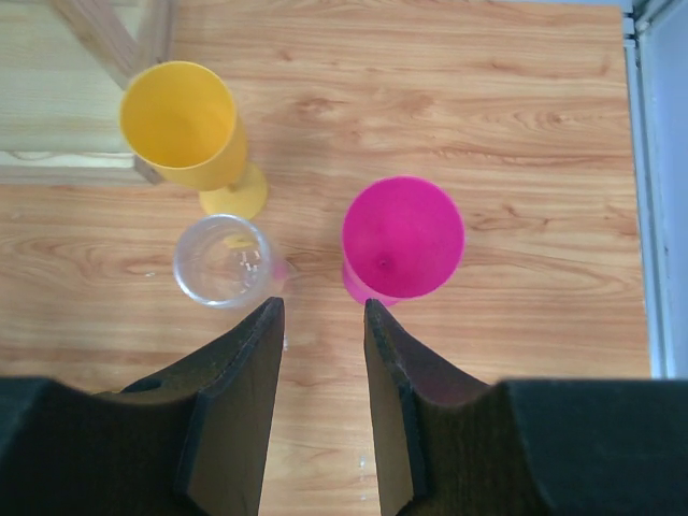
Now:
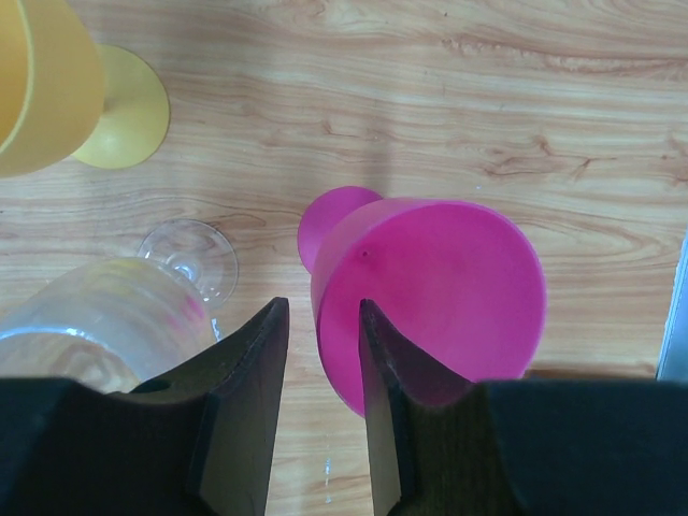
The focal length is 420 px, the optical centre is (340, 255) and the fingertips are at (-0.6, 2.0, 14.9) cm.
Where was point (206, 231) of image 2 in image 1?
[283, 263]
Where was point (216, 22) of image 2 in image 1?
[298, 146]
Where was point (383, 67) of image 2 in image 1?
[395, 166]
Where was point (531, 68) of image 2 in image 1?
[493, 164]
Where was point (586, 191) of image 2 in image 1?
[550, 242]
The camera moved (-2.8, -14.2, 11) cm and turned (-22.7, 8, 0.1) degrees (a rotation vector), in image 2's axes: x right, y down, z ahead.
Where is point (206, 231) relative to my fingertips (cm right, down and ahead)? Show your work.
In image 1: (283, 263)
Lens distortion: small
Corrected for the turn = (283, 263) rotated by (22.7, -8, -0.1) degrees = (214, 86)
Shift in y = 86 - 231 = -145 px
Pixels from centre = 86 - 255 = -169 px
Depth = (focal length · move down - pixels from centre · move ahead) / shift = (420 · (-14.2) - (-169) · 11) / (-145) = (-5964 - (-1859)) / (-145) = -4105 / (-145) = 28.3 cm
Right of the camera = (x - centre x) · depth / focal length = (206 - 340) · 28.3 / 420 = -9.0 cm
Down from the camera = (y - centre y) · depth / focal length = (231 - 255) · 28.3 / 420 = -1.6 cm
Offset = (right, down, depth) - fingertips = (-9.0, -1.6, 28.3) - (-0.6, 2.0, 14.9) = (-8.4, -3.6, 13.4) cm
Would closing now pinch that exact spot? no
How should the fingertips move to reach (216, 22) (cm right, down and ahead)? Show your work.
In image 1: (298, 146)
Lens distortion: small
Corrected for the turn = (298, 146) rotated by (22.7, -8, -0.1) degrees = (220, -71)
Shift in y = -71 - 22 = -93 px
Pixels from centre = -71 - 255 = -326 px
Depth = (focal length · move down - pixels from centre · move ahead) / shift = (420 · (-14.2) - (-326) · 11) / (-93) = (-5964 - (-3586)) / (-93) = -2378 / (-93) = 25.6 cm
Right of the camera ≈ -7.6 cm
Down from the camera ≈ -14.4 cm
Offset = (right, down, depth) - fingertips = (-7.6, -14.4, 25.6) - (-0.6, 2.0, 14.9) = (-7.0, -16.4, 10.7) cm
Would closing now pinch that exact spot? no
